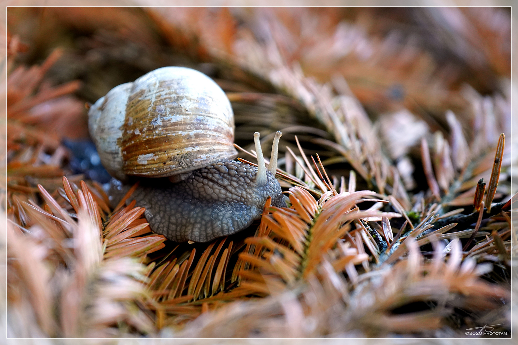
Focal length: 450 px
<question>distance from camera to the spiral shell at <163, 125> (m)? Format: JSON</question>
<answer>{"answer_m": 0.120}</answer>
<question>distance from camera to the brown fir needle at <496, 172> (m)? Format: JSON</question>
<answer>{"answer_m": 0.103}</answer>
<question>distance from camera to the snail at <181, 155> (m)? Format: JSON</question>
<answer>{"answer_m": 0.121}</answer>
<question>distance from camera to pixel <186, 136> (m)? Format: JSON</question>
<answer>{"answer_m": 0.120}</answer>
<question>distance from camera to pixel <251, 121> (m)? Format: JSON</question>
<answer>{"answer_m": 0.148}</answer>
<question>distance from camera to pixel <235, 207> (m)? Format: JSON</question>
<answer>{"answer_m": 0.121}</answer>
